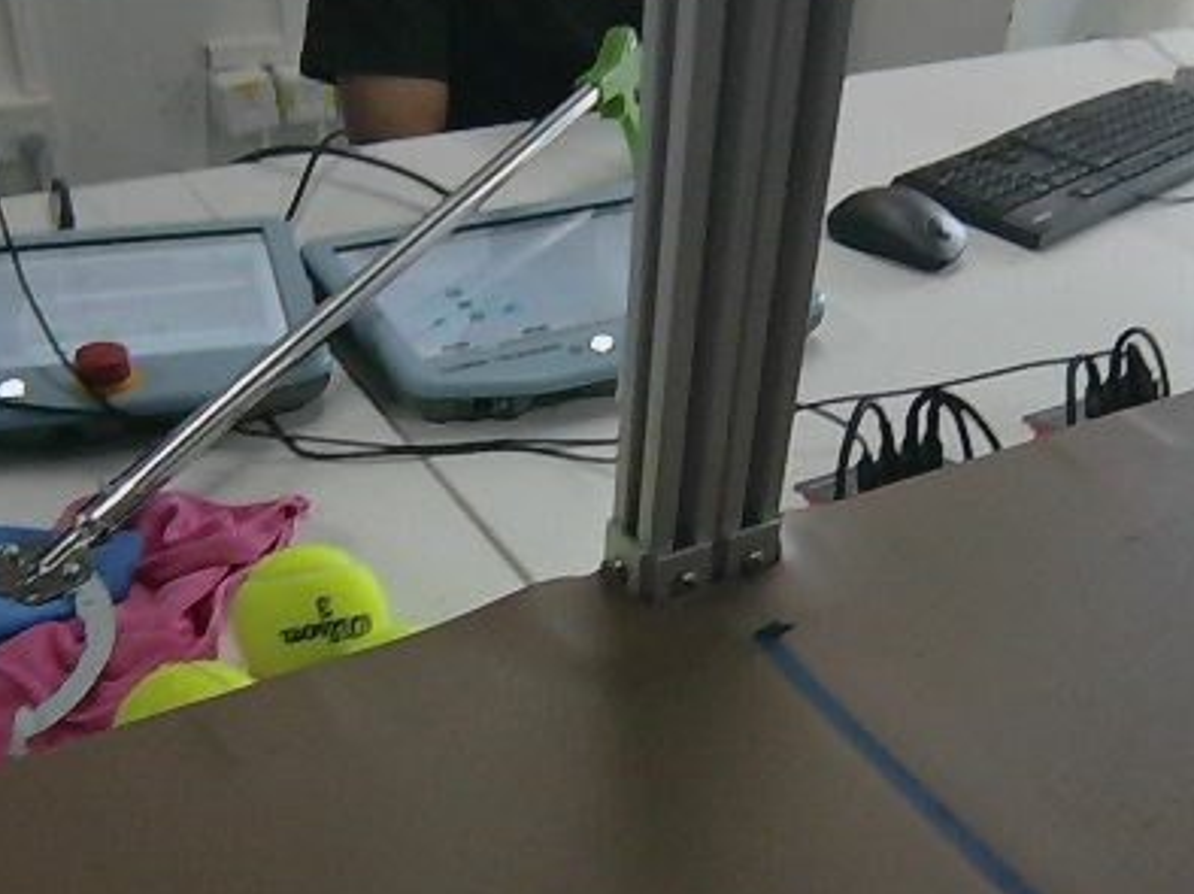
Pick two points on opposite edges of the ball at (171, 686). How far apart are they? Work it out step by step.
True span ≈ 4.8 cm
Opposite edges: (119, 703), (234, 666)
Span in the image = sqrt((234 - 119)^2 + (703 - 666)^2) = 121 px
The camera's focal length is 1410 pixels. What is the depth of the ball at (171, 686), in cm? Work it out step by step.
Distance = focal length * true span / span in the image = 1410 * 4.8 / 121 = 55.9 cm
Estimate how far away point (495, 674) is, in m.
0.529
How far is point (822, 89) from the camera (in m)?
0.448
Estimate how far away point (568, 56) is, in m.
1.268
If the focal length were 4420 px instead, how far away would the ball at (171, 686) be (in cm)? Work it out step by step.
Distance = focal length * true span / span in the image = 4420 * 4.8 / 121 = 175.3 cm
